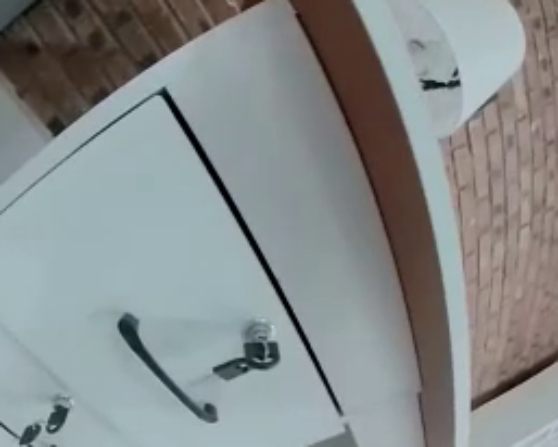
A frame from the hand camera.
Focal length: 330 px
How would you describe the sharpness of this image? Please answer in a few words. Soft and slightly blurred.
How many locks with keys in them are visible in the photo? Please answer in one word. Two
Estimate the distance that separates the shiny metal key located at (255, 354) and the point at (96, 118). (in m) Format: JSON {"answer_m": 0.164}
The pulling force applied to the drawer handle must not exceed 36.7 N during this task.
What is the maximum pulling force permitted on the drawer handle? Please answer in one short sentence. The maximum permitted pulling force is 36.7 N.
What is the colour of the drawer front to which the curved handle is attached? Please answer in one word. White
